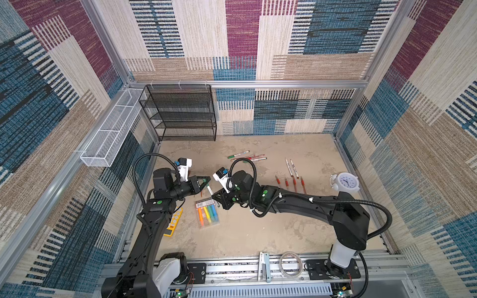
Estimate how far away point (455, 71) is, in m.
0.57
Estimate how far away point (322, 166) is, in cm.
107.5
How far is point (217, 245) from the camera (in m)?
0.82
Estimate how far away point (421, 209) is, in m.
0.69
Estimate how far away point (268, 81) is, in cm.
97.2
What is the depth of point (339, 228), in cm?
45.9
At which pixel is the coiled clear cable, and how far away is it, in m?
(293, 253), 0.779 m
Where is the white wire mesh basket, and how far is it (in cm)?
(103, 148), 71.9 cm
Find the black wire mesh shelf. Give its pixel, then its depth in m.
(177, 112), 1.113 m
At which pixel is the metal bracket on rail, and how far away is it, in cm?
(263, 271), 73.3 cm
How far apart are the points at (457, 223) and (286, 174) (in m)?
0.63
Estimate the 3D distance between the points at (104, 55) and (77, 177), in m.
0.52
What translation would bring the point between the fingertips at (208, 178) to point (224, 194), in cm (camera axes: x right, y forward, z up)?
7.5, -10.0, -4.8
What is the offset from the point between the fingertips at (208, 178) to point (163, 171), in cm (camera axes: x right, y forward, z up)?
-12.2, -15.6, 4.0
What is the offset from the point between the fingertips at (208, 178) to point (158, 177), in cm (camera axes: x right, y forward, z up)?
-12.7, -18.7, 2.6
